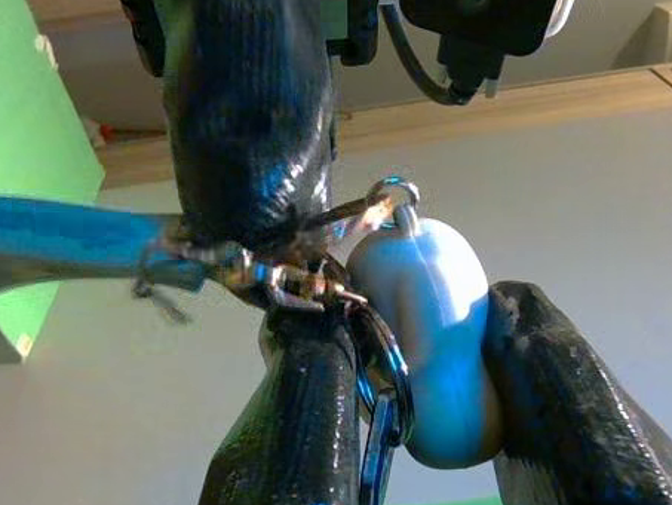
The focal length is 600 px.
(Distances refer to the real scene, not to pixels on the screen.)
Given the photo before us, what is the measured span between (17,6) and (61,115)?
15.5 cm

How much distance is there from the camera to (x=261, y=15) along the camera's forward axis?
10.1 cm

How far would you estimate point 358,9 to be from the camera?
13.9cm

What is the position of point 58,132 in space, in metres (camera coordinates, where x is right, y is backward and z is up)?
(-0.417, -0.922, 0.178)

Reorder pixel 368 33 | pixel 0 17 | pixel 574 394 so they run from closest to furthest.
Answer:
1. pixel 574 394
2. pixel 368 33
3. pixel 0 17

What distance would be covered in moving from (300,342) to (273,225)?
0.017 metres

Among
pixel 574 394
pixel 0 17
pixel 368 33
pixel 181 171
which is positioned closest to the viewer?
pixel 574 394

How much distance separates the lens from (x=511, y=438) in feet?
0.247

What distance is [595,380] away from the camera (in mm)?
68

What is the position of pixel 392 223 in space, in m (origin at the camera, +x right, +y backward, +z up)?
(0.008, -0.093, 0.004)

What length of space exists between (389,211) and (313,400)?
36 millimetres

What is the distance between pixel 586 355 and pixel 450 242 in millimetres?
27

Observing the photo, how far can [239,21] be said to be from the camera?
0.327ft

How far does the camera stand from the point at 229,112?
89 mm

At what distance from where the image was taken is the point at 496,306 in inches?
3.46

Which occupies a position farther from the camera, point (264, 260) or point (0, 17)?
point (0, 17)

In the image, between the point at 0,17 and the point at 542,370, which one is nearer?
the point at 542,370

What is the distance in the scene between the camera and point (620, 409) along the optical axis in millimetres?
64

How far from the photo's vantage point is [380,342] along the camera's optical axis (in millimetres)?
81

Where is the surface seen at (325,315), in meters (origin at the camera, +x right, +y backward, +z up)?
(-0.002, -0.082, -0.009)

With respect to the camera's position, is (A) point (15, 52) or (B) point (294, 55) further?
(A) point (15, 52)

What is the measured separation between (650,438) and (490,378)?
2.4 centimetres
